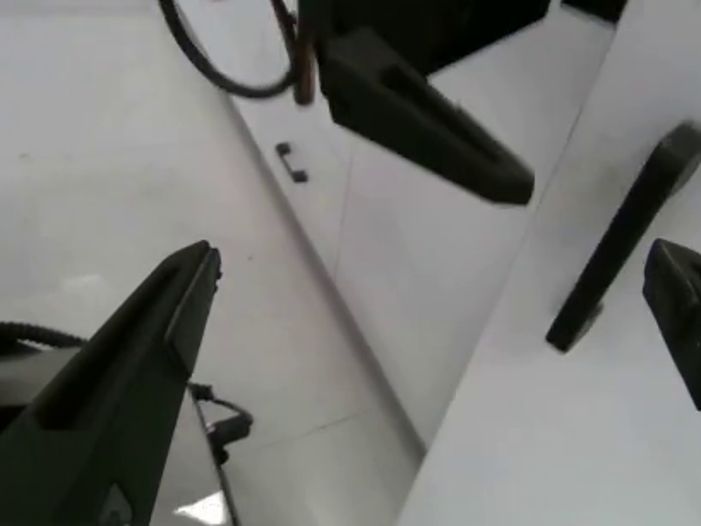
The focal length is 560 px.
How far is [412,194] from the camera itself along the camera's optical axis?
0.689 metres

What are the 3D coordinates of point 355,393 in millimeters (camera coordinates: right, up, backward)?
(8, -200, -853)

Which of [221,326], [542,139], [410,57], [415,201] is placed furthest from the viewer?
[221,326]

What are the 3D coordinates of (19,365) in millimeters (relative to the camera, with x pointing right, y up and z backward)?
(-296, -93, -527)

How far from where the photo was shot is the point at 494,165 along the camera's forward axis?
141 millimetres

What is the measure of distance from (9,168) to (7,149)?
6.0 cm

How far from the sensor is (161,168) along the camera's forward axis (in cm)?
115.1

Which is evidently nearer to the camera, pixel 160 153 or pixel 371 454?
pixel 371 454

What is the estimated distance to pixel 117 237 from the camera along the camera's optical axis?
40.23 inches

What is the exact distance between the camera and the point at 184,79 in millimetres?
1372

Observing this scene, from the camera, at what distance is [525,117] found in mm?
465

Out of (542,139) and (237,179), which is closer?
(542,139)

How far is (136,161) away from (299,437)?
0.673 meters

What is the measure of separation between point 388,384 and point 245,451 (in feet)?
0.752

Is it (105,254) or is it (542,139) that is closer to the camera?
(542,139)

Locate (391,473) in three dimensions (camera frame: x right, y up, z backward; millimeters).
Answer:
(57, -292, -767)

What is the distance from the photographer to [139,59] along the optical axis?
141.0 cm

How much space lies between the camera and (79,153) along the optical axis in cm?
115.6

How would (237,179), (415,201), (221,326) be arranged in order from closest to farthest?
1. (415,201)
2. (221,326)
3. (237,179)

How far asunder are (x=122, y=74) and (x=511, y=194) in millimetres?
1399

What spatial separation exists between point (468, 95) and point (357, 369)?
19.29 inches

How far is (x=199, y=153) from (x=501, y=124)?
0.837 meters

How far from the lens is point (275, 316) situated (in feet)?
3.093
